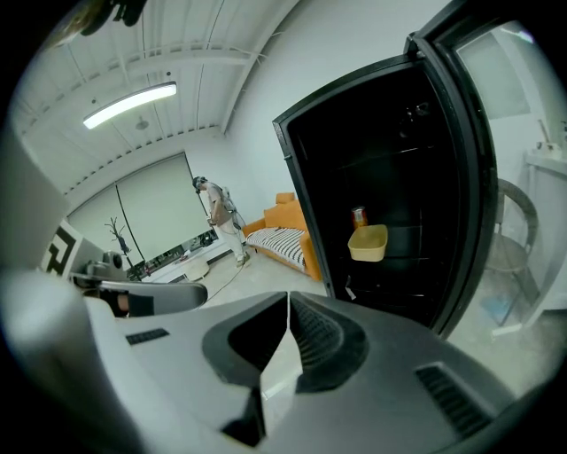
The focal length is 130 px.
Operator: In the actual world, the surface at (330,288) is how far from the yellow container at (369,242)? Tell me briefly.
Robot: About 0.20 m, straight-line.
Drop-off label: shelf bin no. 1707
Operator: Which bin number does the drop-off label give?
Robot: Bin no. 1707
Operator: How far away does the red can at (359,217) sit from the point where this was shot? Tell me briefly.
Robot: Approximately 0.46 m.
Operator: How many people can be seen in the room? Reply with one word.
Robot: One
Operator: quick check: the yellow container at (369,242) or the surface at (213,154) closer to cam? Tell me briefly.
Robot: The nearer one is the yellow container at (369,242).
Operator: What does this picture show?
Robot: A tilted wide-angle view from a gripper shows a white room with an open dark cabinet or fridge, an orange sofa and someone standing in the background.
